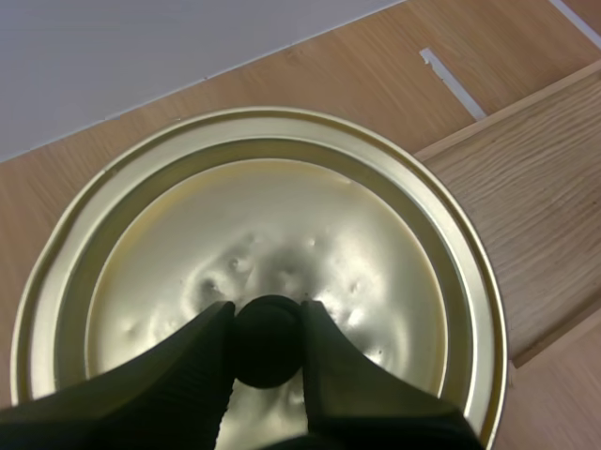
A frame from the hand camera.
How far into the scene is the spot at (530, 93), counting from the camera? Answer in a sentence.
The spot at (530, 93) appears at a camera distance of 325 millimetres.
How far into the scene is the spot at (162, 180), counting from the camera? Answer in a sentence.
The spot at (162, 180) appears at a camera distance of 153 millimetres.
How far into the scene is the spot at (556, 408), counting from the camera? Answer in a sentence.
The spot at (556, 408) appears at a camera distance of 238 millimetres.
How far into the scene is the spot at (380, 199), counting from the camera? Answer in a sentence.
The spot at (380, 199) appears at a camera distance of 159 millimetres.
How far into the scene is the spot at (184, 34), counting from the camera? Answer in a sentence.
The spot at (184, 34) appears at a camera distance of 303 millimetres.
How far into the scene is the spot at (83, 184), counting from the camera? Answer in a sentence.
The spot at (83, 184) appears at a camera distance of 265 millimetres.
